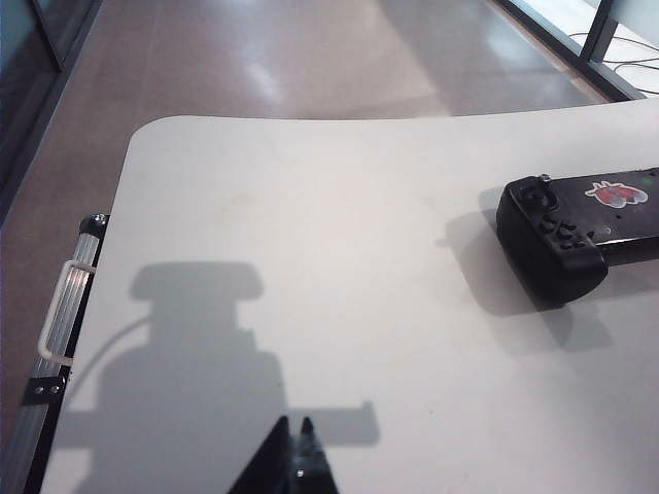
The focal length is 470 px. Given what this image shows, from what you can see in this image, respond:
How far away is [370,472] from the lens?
0.845ft

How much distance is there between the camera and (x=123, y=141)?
1.729 meters

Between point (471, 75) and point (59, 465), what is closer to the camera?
point (59, 465)

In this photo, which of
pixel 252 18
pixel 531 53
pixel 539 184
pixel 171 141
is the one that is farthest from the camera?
pixel 252 18

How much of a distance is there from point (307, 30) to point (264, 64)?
45.1cm

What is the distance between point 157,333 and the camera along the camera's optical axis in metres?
0.312

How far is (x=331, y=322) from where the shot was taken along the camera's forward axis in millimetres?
326

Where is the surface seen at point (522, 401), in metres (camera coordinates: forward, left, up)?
(0.291, -0.114, -0.095)

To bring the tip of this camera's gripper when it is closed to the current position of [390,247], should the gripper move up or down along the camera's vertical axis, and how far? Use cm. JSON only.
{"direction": "up", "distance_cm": 3.9}

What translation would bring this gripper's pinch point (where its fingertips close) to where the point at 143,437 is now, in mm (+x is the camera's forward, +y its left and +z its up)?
(170, 100, -69)

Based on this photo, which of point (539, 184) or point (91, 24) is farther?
point (91, 24)

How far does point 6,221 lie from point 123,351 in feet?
4.644

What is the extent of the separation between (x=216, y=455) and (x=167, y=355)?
0.075 metres

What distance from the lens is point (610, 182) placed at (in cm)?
40.6

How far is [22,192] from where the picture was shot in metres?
1.510

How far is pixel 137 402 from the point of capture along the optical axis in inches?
10.97

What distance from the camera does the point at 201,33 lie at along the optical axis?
2420 mm

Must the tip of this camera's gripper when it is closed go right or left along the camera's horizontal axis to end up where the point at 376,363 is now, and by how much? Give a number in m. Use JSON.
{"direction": "right", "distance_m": 0.034}

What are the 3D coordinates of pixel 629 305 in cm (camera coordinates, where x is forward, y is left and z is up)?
(34.9, -21.6, -4.2)

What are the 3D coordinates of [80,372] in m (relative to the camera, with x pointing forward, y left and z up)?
(0.289, 0.158, -0.076)

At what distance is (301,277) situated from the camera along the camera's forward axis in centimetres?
35.5

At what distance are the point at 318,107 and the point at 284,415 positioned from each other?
1797 mm

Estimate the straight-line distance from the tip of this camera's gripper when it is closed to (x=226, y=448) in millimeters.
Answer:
191

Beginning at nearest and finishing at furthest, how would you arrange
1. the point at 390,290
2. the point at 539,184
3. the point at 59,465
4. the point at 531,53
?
the point at 59,465
the point at 390,290
the point at 539,184
the point at 531,53

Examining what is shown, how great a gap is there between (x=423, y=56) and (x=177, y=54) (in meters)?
1.189

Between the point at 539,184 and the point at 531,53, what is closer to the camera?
the point at 539,184

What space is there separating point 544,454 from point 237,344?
0.647ft
